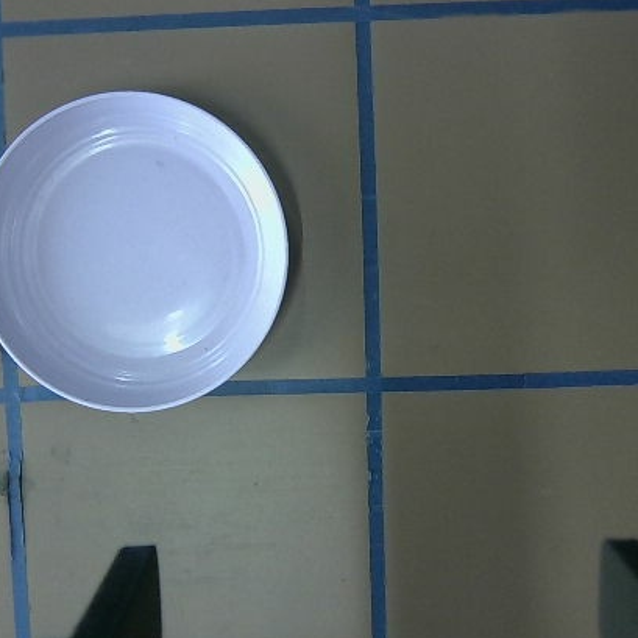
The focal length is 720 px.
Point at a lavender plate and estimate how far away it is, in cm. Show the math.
Pixel: (130, 251)
Edge pixels: (130, 92), (130, 412)
Size in pixels = 412 - 92 = 320 px
Physical size ≈ 20.1 cm
Distance = focal length * physical size / size in pixels = 720 * 20.1 / 320 = 45.2 cm
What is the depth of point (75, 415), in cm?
48.4
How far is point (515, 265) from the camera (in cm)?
46.8
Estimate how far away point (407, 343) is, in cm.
47.3
